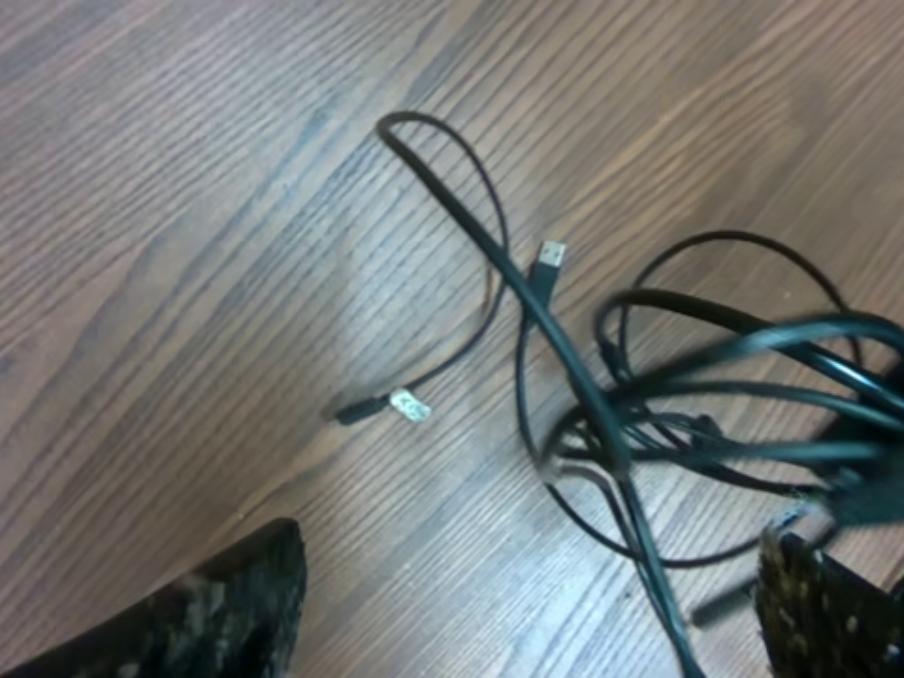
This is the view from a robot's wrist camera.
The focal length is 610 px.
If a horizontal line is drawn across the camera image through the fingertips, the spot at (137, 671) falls below it.
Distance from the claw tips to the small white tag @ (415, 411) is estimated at 9.1in.
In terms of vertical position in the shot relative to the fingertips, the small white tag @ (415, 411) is further up.
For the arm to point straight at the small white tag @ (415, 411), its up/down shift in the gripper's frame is 4.0in down.
